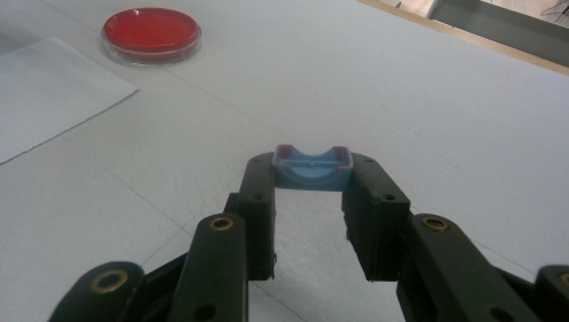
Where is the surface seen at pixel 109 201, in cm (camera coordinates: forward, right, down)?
(15.0, -9.0, 2.1)

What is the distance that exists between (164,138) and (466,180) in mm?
201

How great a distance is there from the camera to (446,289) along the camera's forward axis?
0.153ft

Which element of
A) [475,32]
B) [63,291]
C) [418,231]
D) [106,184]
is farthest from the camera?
[475,32]

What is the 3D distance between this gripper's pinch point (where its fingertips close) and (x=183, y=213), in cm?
7.5

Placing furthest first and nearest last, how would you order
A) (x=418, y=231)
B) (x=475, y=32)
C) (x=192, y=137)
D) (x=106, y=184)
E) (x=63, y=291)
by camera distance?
(x=475, y=32), (x=192, y=137), (x=106, y=184), (x=63, y=291), (x=418, y=231)

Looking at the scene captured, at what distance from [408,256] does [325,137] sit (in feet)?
0.48

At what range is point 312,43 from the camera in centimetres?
29.8

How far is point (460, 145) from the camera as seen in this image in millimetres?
220

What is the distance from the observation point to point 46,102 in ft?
0.62

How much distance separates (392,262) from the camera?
68 millimetres

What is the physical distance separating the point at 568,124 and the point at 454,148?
0.447 ft

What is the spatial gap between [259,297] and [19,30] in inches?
11.44

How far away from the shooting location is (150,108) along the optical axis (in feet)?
0.66

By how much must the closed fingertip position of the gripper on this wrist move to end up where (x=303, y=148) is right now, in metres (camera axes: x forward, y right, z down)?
(0.084, 0.005, -0.017)

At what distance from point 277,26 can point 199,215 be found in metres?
0.24

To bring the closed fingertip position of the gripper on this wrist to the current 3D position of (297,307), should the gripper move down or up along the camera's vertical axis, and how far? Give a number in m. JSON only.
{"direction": "down", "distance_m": 0.057}

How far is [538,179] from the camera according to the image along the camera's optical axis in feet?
0.67

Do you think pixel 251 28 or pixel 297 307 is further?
pixel 251 28

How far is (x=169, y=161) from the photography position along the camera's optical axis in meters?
0.17

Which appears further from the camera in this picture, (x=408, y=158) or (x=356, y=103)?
(x=356, y=103)

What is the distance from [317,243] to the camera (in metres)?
0.15

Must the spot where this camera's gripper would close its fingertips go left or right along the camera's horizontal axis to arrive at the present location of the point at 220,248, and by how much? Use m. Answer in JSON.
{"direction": "left", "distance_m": 0.020}

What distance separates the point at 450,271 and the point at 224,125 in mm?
171

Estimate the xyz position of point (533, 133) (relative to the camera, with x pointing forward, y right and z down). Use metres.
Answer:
(0.244, 0.211, -0.024)

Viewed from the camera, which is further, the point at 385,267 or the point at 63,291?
the point at 63,291

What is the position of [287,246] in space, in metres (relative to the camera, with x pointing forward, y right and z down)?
(0.148, 0.002, 0.043)
